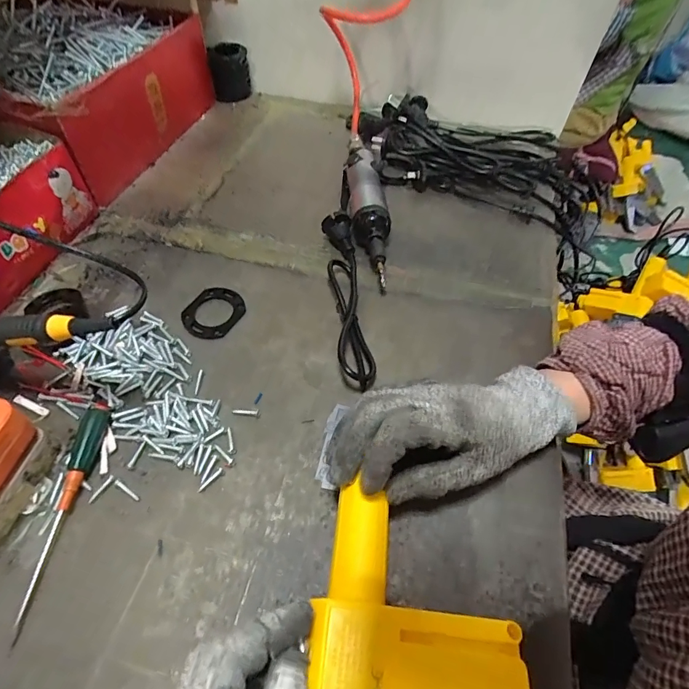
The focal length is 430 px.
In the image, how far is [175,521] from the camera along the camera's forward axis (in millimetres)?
297

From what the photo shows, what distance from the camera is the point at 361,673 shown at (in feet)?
0.69

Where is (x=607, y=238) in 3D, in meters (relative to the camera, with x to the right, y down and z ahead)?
(0.953, -0.382, 1.568)

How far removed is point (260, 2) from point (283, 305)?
579mm

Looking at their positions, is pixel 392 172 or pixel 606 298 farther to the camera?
pixel 606 298

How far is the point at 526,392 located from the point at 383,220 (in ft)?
0.78

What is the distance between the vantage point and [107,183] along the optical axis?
0.49 metres

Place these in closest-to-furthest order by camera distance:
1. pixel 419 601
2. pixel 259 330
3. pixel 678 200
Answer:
pixel 419 601 → pixel 259 330 → pixel 678 200

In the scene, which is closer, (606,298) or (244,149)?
(244,149)

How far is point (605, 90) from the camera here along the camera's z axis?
94.2cm

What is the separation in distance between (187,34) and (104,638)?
2.243 ft

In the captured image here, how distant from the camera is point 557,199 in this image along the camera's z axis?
56.7 centimetres

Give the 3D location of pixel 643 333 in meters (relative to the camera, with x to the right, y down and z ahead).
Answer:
(0.241, -0.009, 0.349)

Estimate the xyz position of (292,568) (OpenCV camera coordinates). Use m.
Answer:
(-0.034, 0.147, 0.284)

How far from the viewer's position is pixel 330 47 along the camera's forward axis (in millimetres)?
630

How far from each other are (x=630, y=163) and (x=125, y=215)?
66.75 inches

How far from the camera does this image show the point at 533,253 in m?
0.47

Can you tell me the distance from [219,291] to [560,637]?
0.38 meters

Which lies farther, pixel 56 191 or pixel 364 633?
pixel 56 191

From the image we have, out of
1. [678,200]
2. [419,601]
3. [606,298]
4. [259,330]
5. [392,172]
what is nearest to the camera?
[419,601]

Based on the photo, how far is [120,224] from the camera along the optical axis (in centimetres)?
48.8

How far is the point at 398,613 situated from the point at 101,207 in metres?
0.51

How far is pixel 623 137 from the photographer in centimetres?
150.1
